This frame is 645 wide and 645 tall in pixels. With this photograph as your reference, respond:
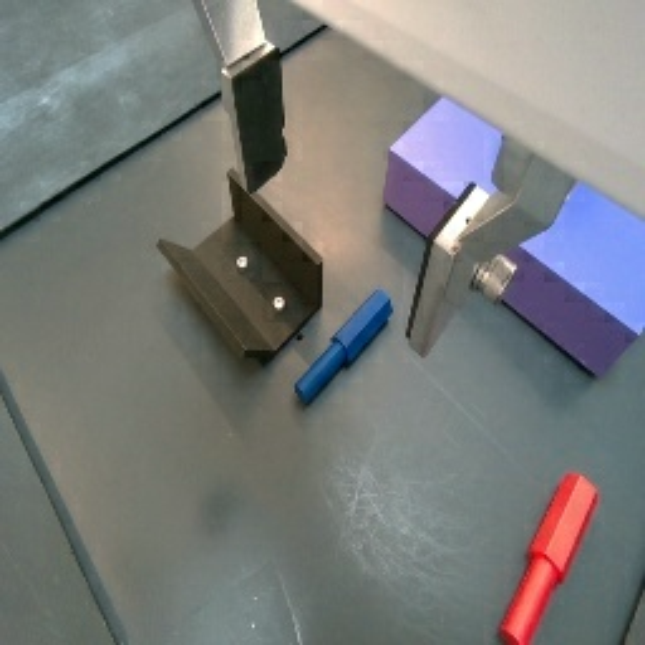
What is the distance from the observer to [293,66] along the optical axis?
1.741 ft

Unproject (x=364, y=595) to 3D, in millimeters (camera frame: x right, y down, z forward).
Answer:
(32, 135, 256)

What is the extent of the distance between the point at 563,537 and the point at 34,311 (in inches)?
17.41

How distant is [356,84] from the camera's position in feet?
1.691

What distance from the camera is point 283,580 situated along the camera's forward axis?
260mm

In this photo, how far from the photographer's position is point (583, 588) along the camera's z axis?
260mm

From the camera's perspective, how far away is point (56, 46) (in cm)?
40.7

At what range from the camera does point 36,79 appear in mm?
399

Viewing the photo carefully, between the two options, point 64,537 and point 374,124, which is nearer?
point 64,537

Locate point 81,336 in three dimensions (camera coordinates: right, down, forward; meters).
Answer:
(-0.203, 0.009, 0.340)

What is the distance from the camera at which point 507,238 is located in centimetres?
9.4

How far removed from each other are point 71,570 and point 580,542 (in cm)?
34.5

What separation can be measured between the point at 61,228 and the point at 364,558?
37.3 cm

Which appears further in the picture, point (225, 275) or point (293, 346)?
point (225, 275)

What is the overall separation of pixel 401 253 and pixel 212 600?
275 millimetres

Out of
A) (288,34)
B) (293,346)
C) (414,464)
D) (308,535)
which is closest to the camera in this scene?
(308,535)

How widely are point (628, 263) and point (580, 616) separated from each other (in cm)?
20.5

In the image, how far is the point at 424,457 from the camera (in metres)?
0.298

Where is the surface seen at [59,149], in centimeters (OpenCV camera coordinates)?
(-26.9, -13.6, 40.8)

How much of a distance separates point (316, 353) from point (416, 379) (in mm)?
86

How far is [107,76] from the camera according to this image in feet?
1.411

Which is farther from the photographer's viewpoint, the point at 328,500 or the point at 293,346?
the point at 293,346

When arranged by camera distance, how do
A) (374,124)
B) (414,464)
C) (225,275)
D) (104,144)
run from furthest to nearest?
(374,124) > (104,144) > (225,275) > (414,464)
